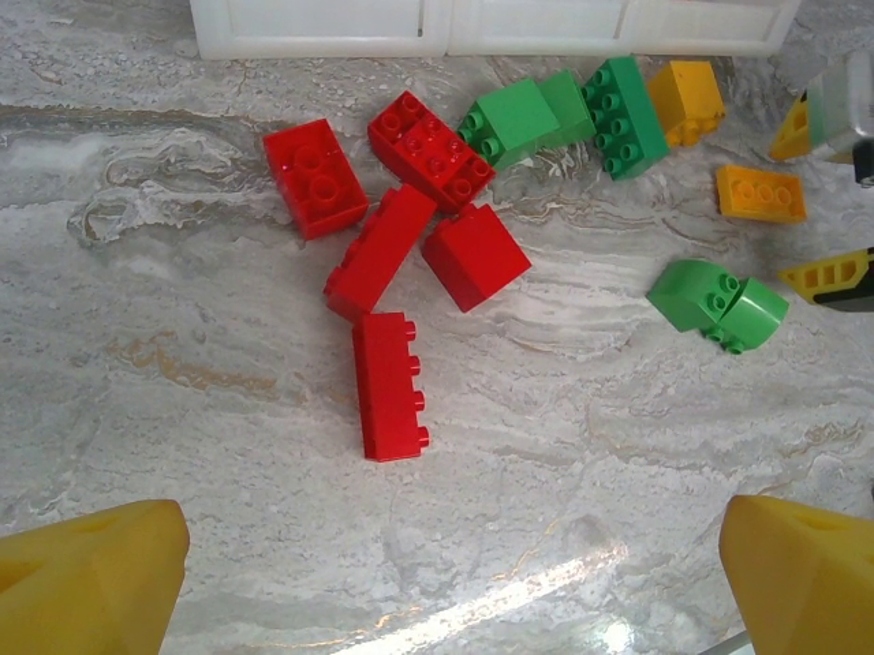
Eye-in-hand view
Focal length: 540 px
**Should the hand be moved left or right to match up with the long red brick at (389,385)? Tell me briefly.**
Should be left.

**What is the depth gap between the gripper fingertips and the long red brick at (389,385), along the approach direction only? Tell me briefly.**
129 mm in the pointing direction.

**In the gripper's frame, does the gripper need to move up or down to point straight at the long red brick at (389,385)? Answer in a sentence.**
The gripper should go down.

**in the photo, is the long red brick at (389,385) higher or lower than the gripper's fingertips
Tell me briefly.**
In the photo, the long red brick at (389,385) appears higher than the gripper's fingertips.

